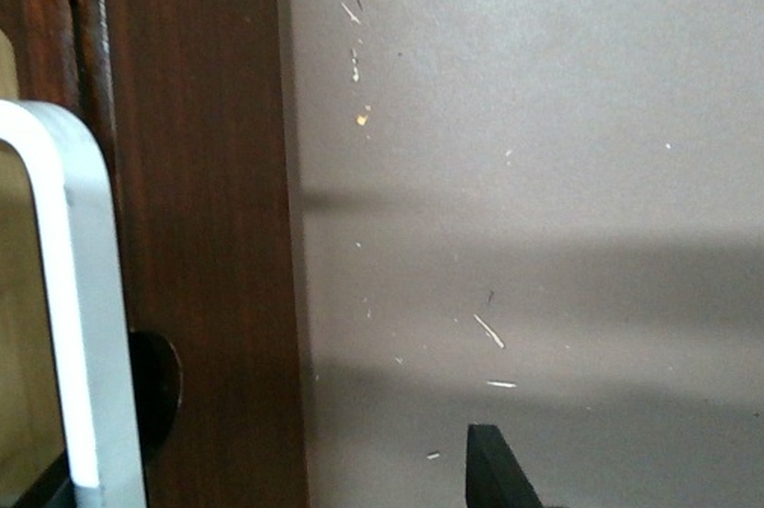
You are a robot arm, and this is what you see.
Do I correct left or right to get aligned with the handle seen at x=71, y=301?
Left, I think.
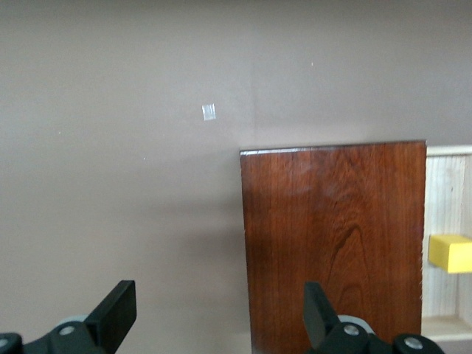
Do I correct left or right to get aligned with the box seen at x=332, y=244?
Right, I think.
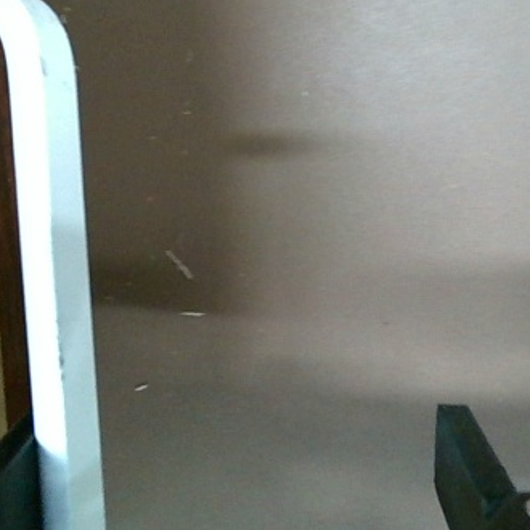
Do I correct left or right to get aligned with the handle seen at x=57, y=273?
Left, I think.
